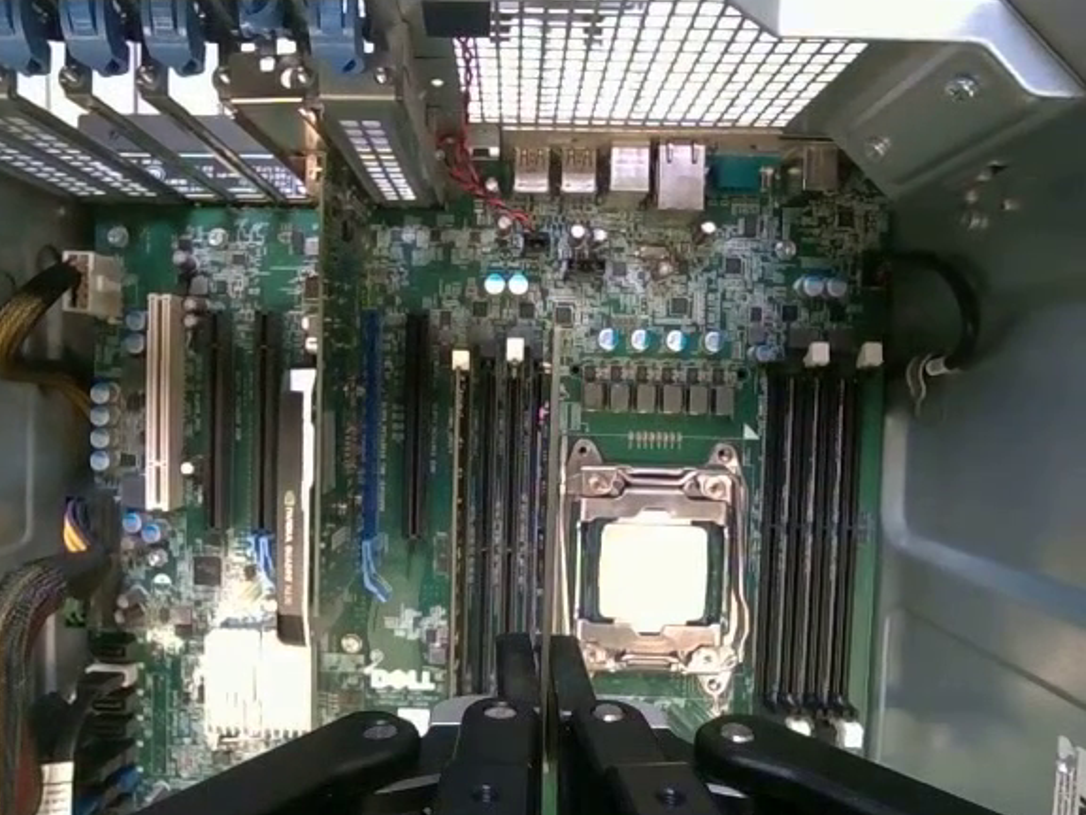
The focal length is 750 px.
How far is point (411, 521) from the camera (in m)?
0.296
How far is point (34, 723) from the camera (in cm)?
24.7
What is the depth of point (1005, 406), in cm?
22.5
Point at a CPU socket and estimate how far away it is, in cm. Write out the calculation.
Pixel: (657, 534)
Edges: (566, 570), (743, 565)
Size in the image = √((743 - 566)² + (570 - 565)²) = 177 px
Physical size ≈ 7.1 cm
Depth = focal length × physical size / size in the image = 750 × 7.1 / 177 = 30.1 cm
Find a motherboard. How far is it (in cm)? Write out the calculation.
Pixel: (396, 438)
Edges: (98, 483), (874, 469)
Size in the image = √((874 - 98)² + (483 - 469)²) = 776 px
Physical size ≈ 31.6 cm
Depth = focal length × physical size / size in the image = 750 × 31.6 / 776 = 30.5 cm
